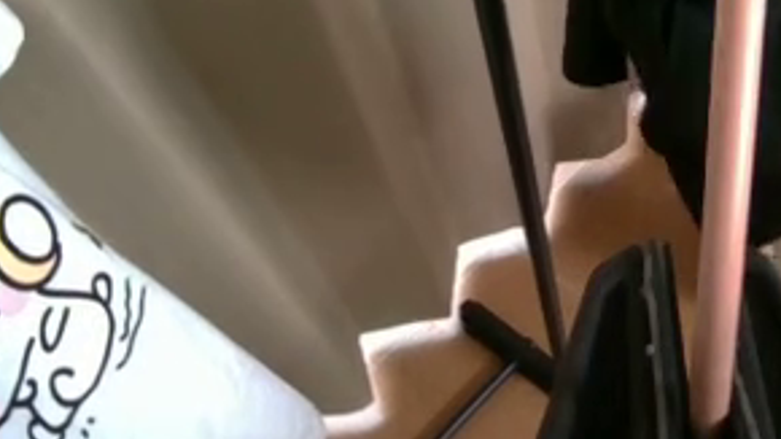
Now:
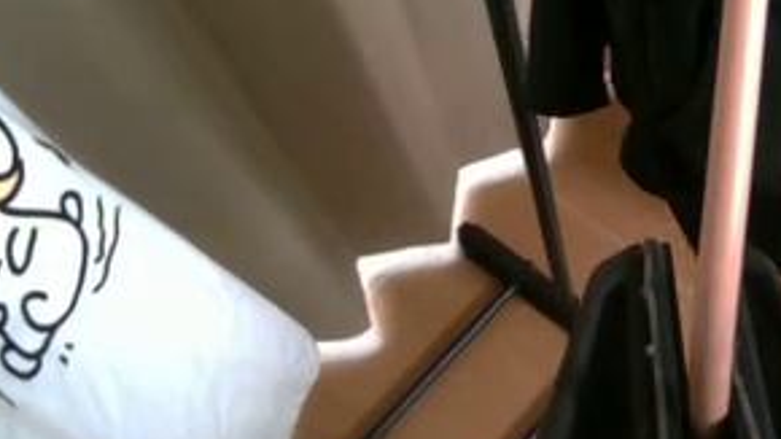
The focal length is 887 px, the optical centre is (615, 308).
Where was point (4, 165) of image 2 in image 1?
[43, 249]
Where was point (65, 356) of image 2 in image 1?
[87, 430]
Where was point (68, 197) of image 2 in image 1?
[99, 279]
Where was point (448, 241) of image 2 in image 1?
[449, 316]
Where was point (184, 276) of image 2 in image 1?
[200, 352]
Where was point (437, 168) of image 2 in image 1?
[440, 243]
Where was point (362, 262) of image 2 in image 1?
[365, 338]
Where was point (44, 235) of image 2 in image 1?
[75, 314]
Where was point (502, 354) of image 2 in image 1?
[501, 430]
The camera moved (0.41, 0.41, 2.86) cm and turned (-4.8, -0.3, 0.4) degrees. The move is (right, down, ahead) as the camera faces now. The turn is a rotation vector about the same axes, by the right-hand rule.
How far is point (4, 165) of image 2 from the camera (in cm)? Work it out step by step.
Match in image 1: (43, 249)
Lens distortion: too large to triangulate
Depth by eye ≈ 48.6 cm
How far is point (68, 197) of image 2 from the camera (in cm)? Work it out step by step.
Match in image 1: (99, 279)
Lens distortion: small
With the camera's turn undone = (99, 279) rotated by (4.8, 0.3, -0.4) degrees = (102, 208)
Disparity in x = 102 − 68 = 34 px
Pixels from centre = 102 − 615 = -513 px
Depth = (focal length × move right − pixels from centre × move ahead) / disparity = (887 × 0.41 − (-513) × 2.86) / 34 = (363.67 − (-1467.18)) / 34 = 1830.85 / 34 = 53.8 cm
